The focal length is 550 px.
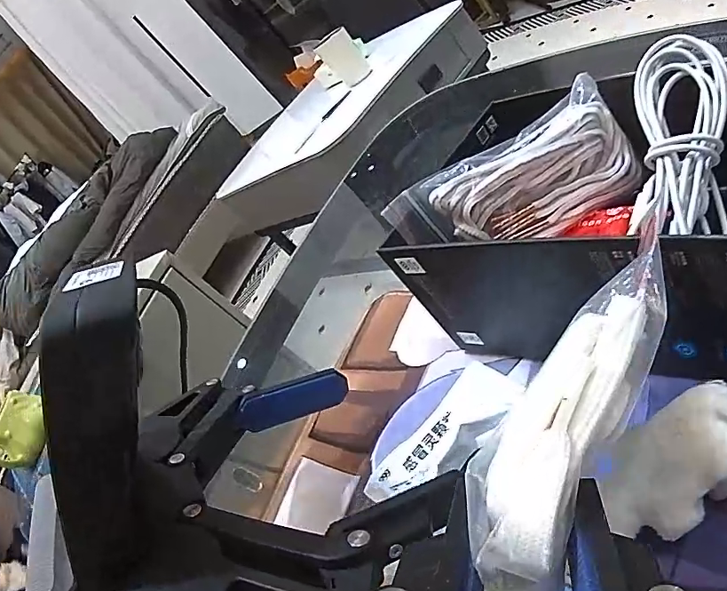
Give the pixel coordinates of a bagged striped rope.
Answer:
(542, 174)

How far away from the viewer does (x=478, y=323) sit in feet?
0.786

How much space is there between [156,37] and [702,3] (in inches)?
120.67

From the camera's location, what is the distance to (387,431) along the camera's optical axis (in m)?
0.276

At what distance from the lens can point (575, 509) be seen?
9.4 cm

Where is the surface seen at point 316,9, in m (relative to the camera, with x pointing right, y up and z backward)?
(-0.316, 1.381, -2.409)

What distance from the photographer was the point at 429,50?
1112mm

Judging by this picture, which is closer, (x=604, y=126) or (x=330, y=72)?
(x=604, y=126)

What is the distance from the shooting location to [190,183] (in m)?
1.854

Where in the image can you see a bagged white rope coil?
(569, 423)

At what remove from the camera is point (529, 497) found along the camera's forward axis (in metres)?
0.098

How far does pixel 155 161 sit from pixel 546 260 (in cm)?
191.7

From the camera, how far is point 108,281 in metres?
0.145

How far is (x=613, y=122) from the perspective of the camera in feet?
0.754

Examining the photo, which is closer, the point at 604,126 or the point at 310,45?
the point at 604,126

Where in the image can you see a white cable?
(684, 130)

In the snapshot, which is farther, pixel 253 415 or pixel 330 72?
pixel 330 72

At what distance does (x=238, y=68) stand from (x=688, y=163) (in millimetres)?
3266

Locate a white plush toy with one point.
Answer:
(693, 459)

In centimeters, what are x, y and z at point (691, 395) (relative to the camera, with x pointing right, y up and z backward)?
(9.5, -2.9, -13.7)

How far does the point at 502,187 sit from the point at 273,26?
2.877m
